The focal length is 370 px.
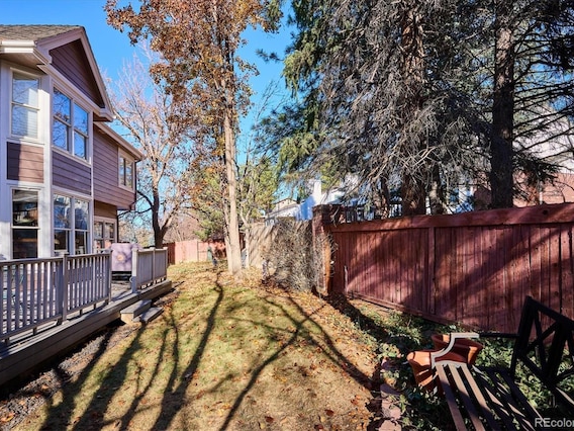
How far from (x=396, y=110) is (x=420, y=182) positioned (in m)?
1.50

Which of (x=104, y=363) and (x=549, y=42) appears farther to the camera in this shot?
(x=549, y=42)

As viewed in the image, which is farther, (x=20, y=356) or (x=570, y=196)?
(x=570, y=196)

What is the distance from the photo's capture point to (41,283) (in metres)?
4.44

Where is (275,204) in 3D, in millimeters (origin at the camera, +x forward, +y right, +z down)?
(23566, -760, -685)

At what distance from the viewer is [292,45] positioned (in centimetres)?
1224

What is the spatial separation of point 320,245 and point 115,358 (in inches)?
210

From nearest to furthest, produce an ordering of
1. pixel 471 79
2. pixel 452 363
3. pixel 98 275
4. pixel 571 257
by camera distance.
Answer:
pixel 452 363 < pixel 571 257 < pixel 98 275 < pixel 471 79

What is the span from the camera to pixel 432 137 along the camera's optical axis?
6.97 metres

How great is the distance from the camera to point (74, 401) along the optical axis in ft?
12.7

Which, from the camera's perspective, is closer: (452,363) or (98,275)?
(452,363)

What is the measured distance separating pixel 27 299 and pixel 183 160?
15437 mm

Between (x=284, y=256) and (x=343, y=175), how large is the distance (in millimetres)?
3199

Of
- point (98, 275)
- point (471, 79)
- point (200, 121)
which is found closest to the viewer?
point (98, 275)

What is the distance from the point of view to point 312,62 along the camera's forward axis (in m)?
10.9

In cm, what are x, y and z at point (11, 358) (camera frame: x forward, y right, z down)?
(370, -284, 147)

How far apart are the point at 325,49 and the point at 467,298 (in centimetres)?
761

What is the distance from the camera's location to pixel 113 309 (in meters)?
6.32

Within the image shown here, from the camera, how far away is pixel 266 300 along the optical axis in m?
7.91

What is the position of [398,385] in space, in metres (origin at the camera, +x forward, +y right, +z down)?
(3.67, 1.11, 1.69)

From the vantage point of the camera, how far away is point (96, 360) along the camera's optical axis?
4971mm

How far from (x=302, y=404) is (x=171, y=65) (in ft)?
32.8

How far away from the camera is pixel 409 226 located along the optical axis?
6.34 meters
